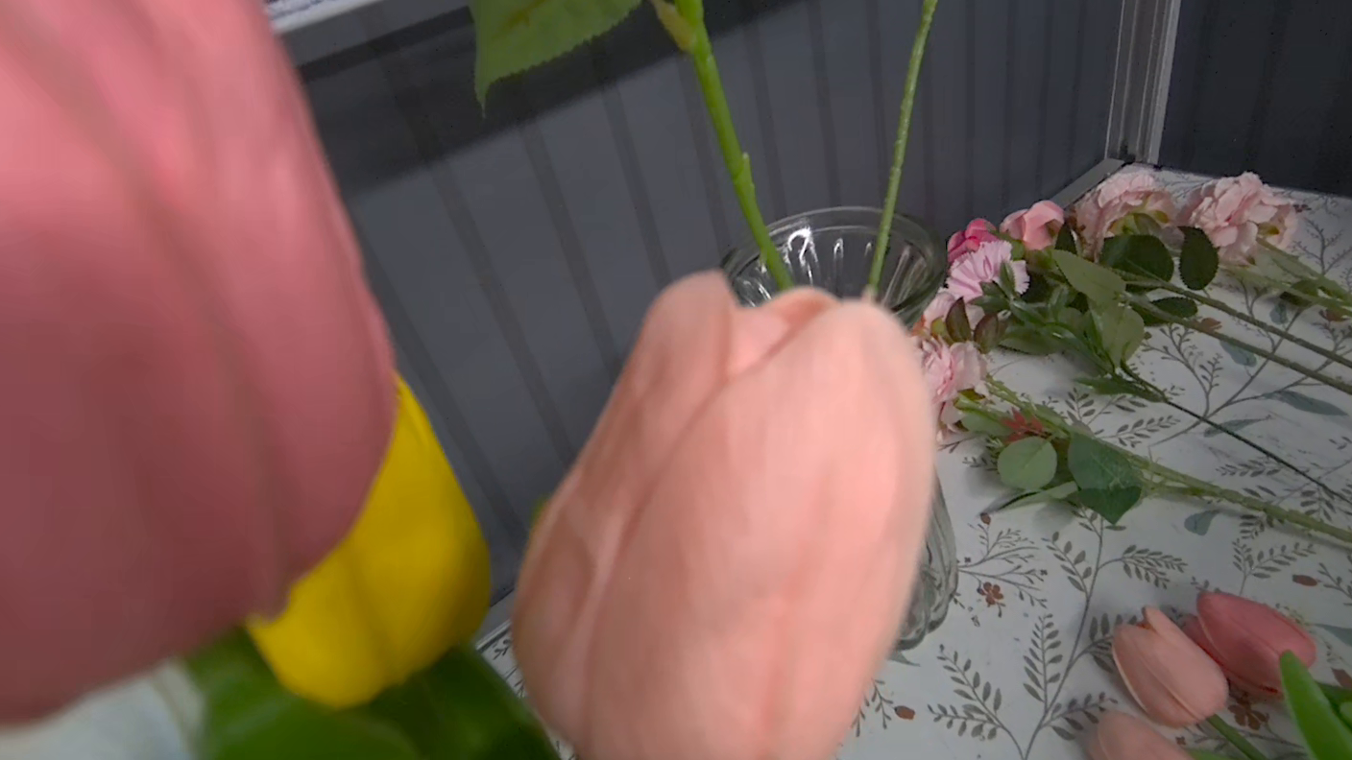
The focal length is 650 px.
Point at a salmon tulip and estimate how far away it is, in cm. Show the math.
Pixel: (1170, 675)
Edges: (1137, 700), (1195, 643)
Size in pixels = √((1195 - 1137)² + (700 - 643)²) = 81 px
Actual size ≈ 3.5 cm
Distance = focal length · actual size / size in pixels = 650 · 3.5 / 81 = 28.1 cm
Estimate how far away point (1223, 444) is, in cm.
40.3
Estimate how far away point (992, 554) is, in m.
0.39
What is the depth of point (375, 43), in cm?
31.4
